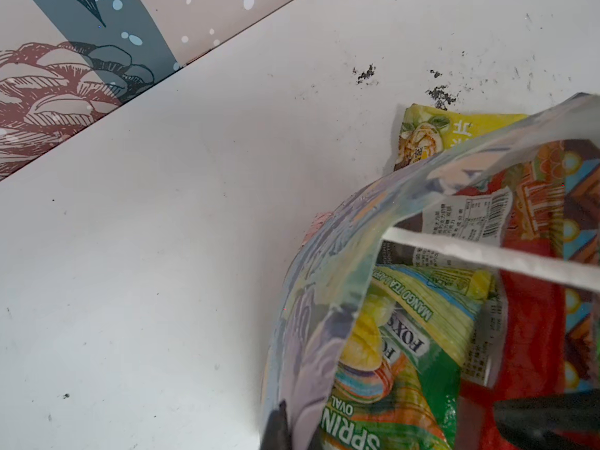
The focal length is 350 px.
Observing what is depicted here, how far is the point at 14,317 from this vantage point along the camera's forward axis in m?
0.372

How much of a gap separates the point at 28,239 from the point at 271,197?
286mm

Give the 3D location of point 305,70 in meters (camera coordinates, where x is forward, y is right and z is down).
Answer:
(0.427, 0.006, -0.175)

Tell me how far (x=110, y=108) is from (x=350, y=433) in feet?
1.468

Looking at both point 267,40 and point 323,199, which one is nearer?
point 323,199

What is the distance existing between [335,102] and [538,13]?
0.260 meters

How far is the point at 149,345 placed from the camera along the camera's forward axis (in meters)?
0.356

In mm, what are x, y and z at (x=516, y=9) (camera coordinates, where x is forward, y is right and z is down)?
(428, 257, -241)

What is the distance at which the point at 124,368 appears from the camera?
0.351 m

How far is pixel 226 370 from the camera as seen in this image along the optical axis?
1.132 ft

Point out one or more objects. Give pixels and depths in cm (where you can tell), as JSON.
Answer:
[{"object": "large red packet", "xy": [530, 333]}, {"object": "yellow packet", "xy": [438, 133], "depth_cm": 35.5}]

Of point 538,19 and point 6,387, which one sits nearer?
point 6,387

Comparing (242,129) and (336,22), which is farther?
(336,22)

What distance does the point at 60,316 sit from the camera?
36.9 centimetres

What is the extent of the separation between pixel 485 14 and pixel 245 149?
0.325 metres

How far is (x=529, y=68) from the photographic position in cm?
40.7

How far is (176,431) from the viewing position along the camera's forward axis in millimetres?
334

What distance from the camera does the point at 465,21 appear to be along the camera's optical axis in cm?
42.9
